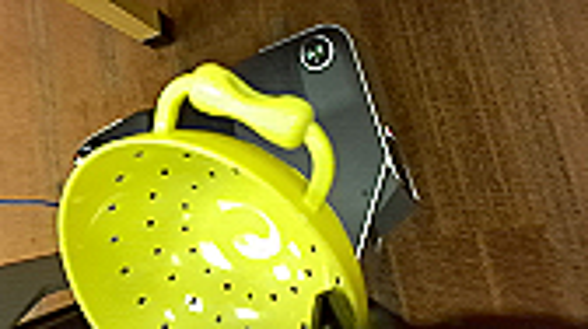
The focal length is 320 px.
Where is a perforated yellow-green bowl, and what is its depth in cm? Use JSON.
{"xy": [204, 243], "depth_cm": 15.6}
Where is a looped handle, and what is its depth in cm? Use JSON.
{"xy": [278, 117], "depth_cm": 13.1}
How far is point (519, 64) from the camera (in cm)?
65.1
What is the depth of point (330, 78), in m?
0.483
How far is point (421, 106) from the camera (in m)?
0.710
